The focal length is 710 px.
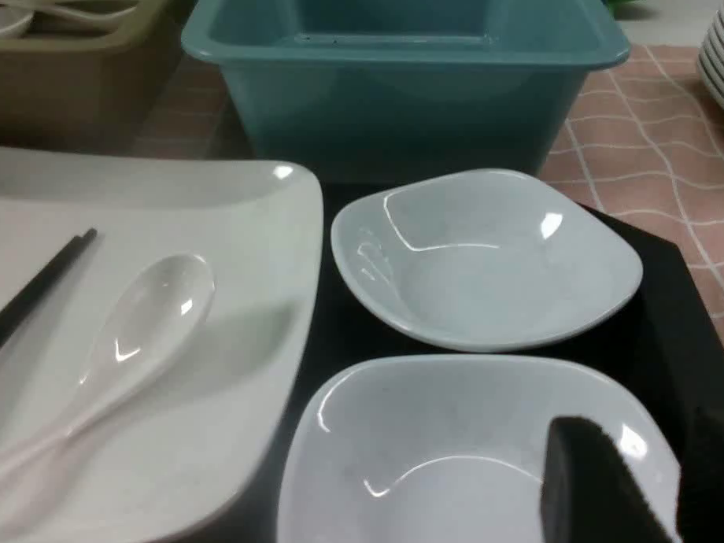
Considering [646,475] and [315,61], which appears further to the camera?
[315,61]

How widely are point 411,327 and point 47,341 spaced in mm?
166

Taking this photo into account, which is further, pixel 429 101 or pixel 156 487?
pixel 429 101

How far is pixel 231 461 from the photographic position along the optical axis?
27.1cm

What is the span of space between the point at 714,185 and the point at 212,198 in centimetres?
30.7

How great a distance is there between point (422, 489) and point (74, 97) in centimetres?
27.6

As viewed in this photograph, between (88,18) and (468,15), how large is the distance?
0.32 m

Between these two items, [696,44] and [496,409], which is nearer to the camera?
[496,409]

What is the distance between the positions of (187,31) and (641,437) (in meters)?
0.30

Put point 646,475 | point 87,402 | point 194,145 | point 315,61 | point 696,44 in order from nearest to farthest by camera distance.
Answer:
1. point 646,475
2. point 87,402
3. point 315,61
4. point 194,145
5. point 696,44

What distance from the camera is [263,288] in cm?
35.9

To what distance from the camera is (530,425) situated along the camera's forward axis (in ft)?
0.89

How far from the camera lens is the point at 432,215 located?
14.99 inches

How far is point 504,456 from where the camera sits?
0.906 feet

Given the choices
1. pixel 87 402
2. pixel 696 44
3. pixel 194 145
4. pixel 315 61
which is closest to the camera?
pixel 87 402

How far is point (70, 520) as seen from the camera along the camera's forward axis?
10.19 inches

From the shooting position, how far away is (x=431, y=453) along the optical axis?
277 millimetres

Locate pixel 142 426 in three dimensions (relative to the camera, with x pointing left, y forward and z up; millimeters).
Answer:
(89, 291, -62)

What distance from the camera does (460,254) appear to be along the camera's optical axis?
380mm

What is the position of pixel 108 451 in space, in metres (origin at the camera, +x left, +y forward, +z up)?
(0.099, 0.282, -0.070)

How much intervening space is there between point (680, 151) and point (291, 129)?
0.26 metres

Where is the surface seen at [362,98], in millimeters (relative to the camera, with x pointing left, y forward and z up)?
(0, 387, 93)

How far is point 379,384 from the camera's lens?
27.4 cm
